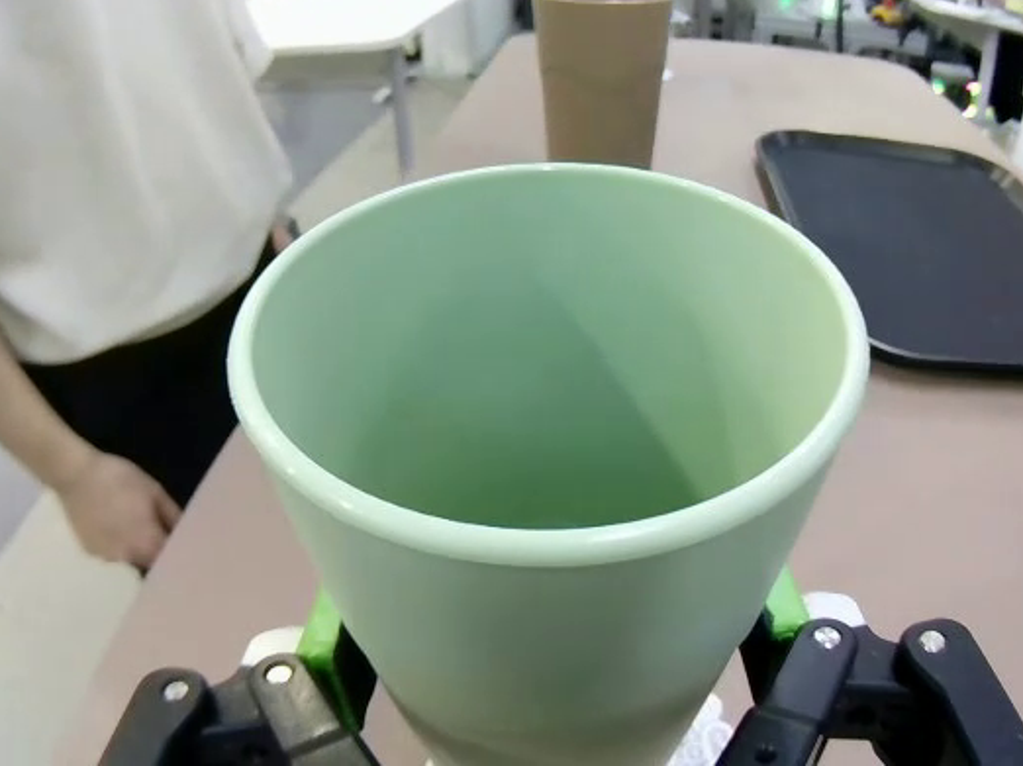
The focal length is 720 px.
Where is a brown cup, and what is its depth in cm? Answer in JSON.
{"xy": [600, 30], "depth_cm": 38.5}
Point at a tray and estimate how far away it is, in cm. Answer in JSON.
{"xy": [971, 277], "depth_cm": 42.5}
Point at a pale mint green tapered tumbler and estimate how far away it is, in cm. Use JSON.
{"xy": [547, 398], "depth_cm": 13.5}
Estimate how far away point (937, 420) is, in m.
0.32
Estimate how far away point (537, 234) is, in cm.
12.1
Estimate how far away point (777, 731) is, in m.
0.08
